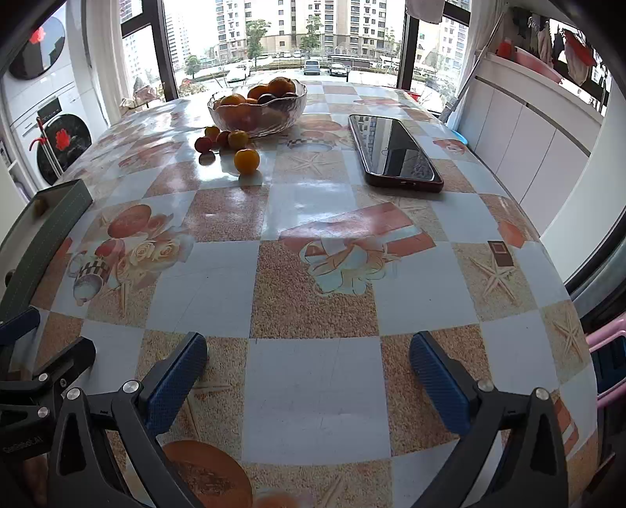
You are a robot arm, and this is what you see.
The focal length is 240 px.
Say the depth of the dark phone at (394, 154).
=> I'd estimate 0.216 m.
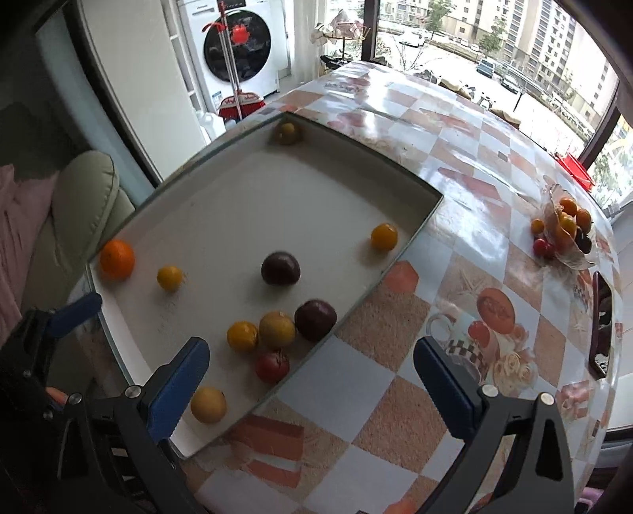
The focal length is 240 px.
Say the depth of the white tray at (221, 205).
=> I'd estimate 0.227 m.
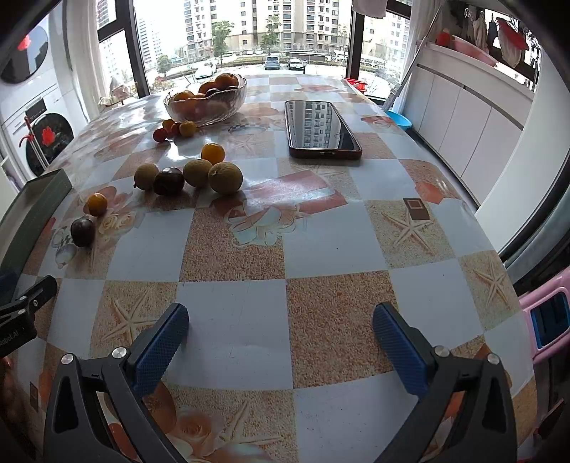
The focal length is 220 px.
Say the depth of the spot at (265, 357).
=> I'd estimate 0.100 m.
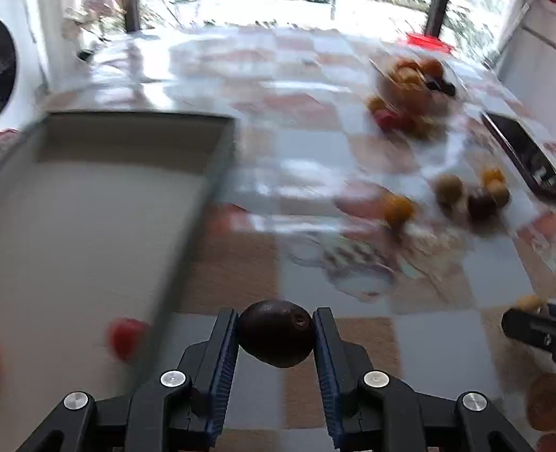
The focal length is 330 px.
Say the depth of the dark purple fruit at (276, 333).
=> I'd estimate 0.105 m.
